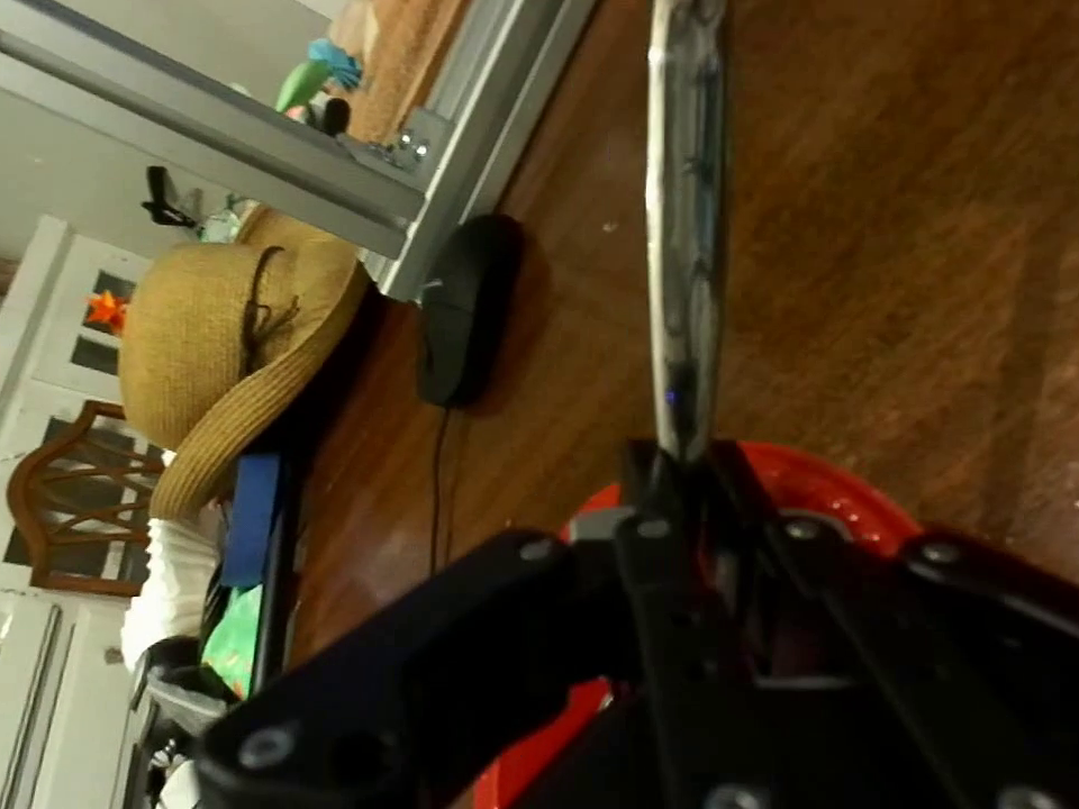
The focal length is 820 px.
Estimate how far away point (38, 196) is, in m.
2.02
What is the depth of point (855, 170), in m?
0.25
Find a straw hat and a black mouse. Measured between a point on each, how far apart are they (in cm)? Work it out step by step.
Straw hat: at (198, 406), depth ~ 58.9 cm
Black mouse: at (468, 288), depth ~ 40.0 cm
Gap in the image plane ~ 21.4 cm
Depth gap = 58.9 - 40.0 = 18.9 cm
Distance = sqrt(gap in the image plane**2 + depth gap**2) = sqrt(21.4**2 + 18.9**2) = 28.6 cm
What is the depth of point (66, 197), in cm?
202.5
